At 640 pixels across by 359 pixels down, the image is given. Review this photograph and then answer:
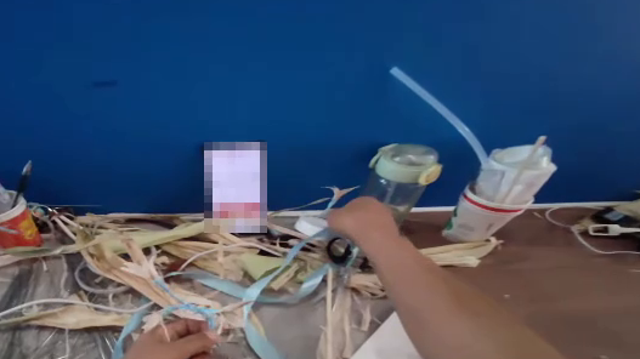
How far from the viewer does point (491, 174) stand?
0.532 metres

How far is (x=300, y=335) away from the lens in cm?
38.6

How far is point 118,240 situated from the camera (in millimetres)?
394

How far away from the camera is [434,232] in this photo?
0.631m

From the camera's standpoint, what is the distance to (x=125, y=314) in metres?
0.338

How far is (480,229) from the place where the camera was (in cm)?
57.7

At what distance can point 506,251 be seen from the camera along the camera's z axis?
1.941 ft

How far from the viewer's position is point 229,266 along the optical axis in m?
0.458
